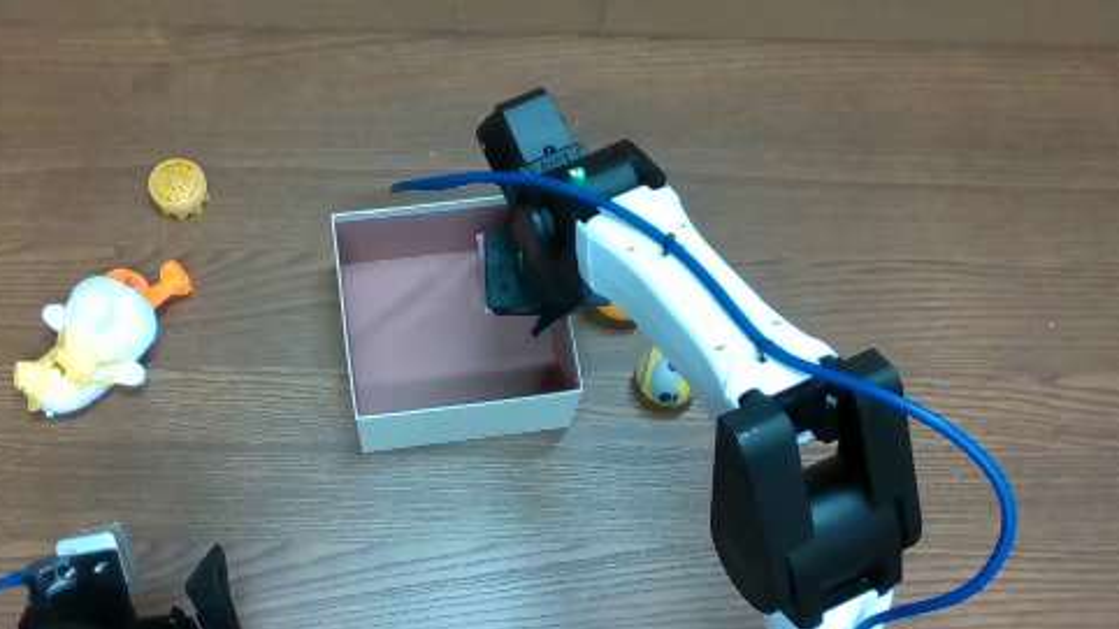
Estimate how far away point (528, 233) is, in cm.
67.8
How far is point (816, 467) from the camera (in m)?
0.572
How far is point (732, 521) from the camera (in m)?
0.558
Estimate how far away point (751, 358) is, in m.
0.543
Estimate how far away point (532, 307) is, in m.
0.834
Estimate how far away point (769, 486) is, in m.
0.516
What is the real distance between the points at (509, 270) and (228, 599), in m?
0.330
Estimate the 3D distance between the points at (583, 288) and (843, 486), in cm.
33.3
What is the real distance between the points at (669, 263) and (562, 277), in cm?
16.7
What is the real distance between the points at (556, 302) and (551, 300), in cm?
0.6
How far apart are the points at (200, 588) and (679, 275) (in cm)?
38.3
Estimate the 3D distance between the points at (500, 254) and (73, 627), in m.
0.419
